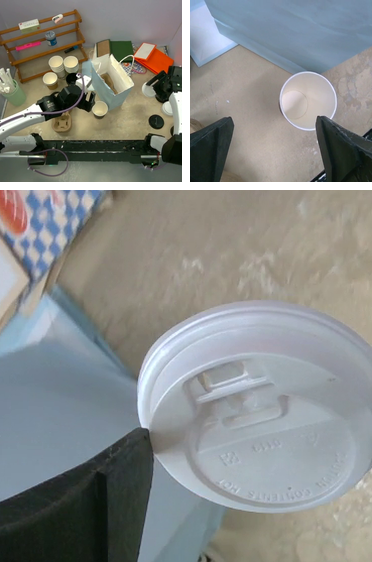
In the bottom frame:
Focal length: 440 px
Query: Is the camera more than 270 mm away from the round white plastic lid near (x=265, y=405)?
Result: no
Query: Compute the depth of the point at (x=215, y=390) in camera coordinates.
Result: The camera is 13.8 cm from the point at (x=215, y=390).
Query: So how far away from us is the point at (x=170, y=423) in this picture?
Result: I'd say 14.7 cm.
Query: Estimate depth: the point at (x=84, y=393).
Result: The camera is 36.4 cm from the point at (x=84, y=393).
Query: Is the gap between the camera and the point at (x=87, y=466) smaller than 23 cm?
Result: yes
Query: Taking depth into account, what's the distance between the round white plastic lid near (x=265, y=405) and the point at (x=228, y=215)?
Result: Approximately 19.7 cm.
